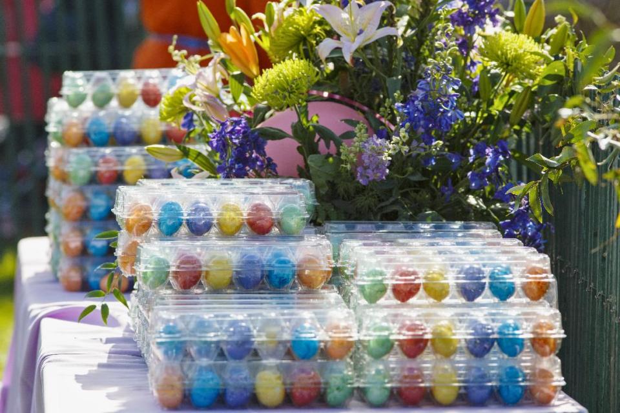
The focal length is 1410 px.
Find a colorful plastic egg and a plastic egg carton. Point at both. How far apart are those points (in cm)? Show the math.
Colorful plastic egg: pixel (237, 385), depth ≈ 188.0 cm
Plastic egg carton: pixel (453, 280), depth ≈ 196.3 cm
Difference across the image ≈ 32.6 cm
Depth difference = 196.3 - 188.0 = 8.3 cm
Distance = sqrt(difference across the image^2 + depth difference^2) = sqrt(32.6^2 + 8.3^2) = 33.6 cm
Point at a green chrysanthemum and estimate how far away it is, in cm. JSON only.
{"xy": [285, 84], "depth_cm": 232.8}
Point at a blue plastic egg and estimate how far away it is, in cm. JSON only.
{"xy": [205, 387], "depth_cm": 187.3}
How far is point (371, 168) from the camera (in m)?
2.279
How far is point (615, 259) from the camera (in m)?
2.262
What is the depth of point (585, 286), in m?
2.411
